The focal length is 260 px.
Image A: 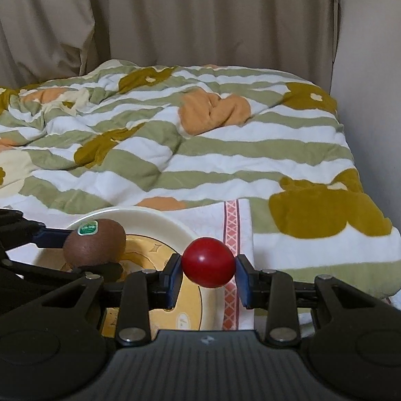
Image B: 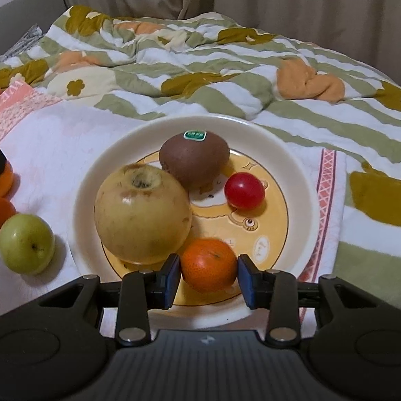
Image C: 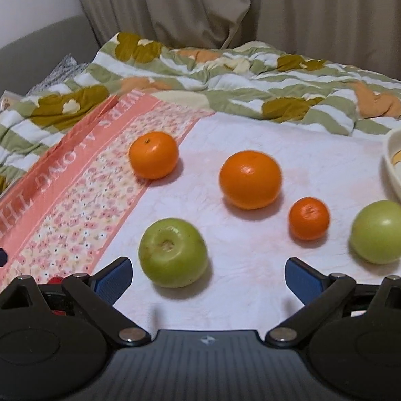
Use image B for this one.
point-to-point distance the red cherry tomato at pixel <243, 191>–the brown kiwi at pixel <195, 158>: 4.7 centimetres
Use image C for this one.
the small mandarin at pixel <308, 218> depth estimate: 19.8 centimetres
